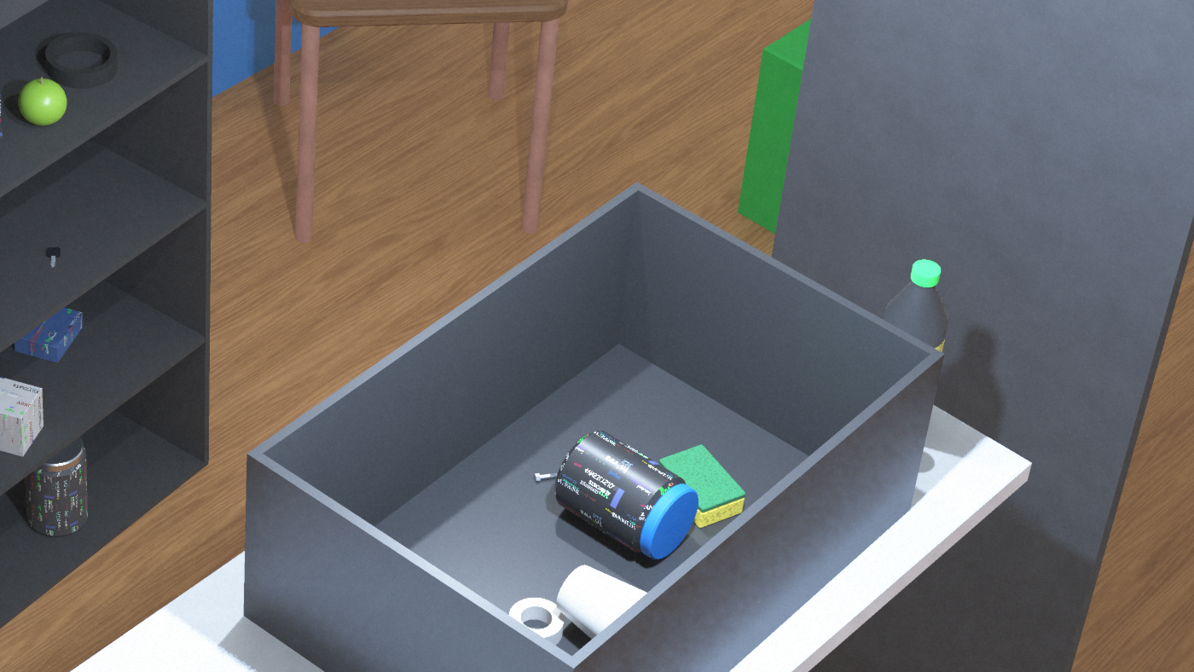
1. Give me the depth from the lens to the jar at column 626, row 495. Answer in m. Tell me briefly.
Depth: 3.01 metres.
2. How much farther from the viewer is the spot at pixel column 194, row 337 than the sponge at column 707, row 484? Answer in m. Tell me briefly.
I'd say 1.18 metres.
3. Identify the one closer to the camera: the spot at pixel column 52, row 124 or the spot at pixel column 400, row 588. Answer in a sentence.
The spot at pixel column 400, row 588 is nearer the lens.
